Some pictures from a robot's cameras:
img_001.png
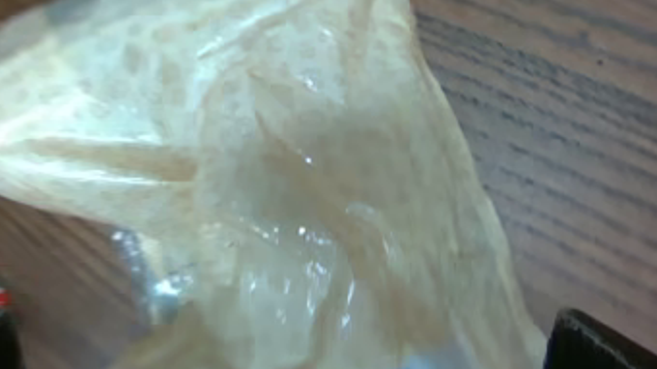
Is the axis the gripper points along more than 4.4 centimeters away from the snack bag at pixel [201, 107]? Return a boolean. False
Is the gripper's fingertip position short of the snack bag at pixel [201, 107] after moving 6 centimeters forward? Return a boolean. True
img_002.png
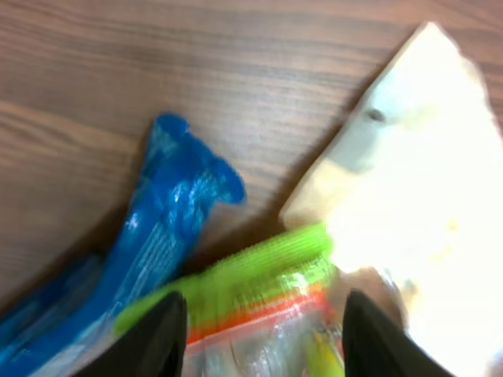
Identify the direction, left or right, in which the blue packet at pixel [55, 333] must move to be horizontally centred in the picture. Right.
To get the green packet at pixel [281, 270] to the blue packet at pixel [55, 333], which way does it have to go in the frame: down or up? Down.
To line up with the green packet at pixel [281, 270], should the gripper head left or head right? Right.
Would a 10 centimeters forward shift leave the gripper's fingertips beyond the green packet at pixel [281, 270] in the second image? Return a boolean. True
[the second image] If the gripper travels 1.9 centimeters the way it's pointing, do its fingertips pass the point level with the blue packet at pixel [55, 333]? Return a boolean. False
